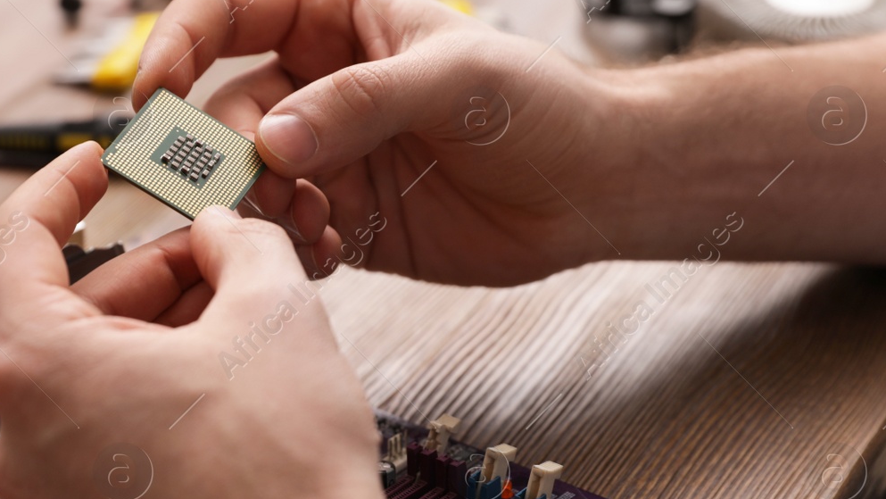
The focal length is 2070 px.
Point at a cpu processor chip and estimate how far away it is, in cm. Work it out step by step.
Location: (184, 155)
Endpoints: (120, 133), (253, 181)
Size in the image = sqrt((253 - 120)^2 + (181 - 133)^2) = 141 px
Real size: about 3.4 cm
Depth = focal length * real size / size in the image = 2070 * 3.4 / 141 = 49.9 cm
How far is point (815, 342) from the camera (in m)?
0.56
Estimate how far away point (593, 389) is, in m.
0.53
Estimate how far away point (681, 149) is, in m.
0.56
